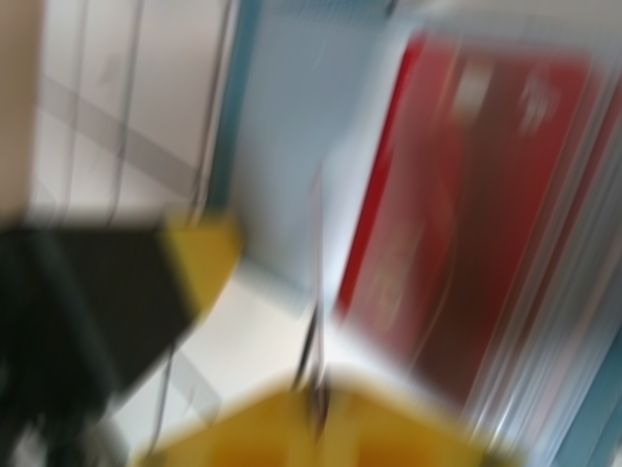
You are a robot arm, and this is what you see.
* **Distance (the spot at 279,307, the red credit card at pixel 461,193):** 0.11 m
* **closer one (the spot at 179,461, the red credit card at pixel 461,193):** the spot at 179,461
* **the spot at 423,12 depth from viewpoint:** 0.15 m
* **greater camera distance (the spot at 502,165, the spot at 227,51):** the spot at 227,51
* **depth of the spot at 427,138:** 0.13 m
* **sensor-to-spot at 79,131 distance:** 0.38 m
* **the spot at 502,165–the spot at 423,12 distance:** 0.06 m
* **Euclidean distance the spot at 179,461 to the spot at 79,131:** 0.37 m
